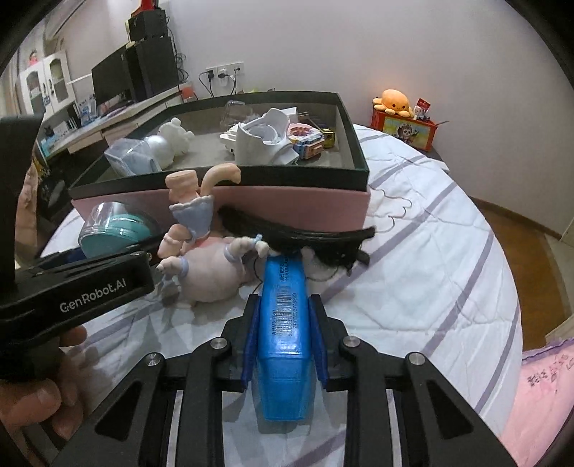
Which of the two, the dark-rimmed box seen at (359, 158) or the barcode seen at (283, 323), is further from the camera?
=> The dark-rimmed box, it's more distant.
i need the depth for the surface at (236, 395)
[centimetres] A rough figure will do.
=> I'd say 9 cm.
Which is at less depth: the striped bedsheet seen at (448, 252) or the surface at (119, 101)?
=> The striped bedsheet seen at (448, 252) is closer.
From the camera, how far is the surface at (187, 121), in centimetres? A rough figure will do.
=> Its depth is about 30 cm.
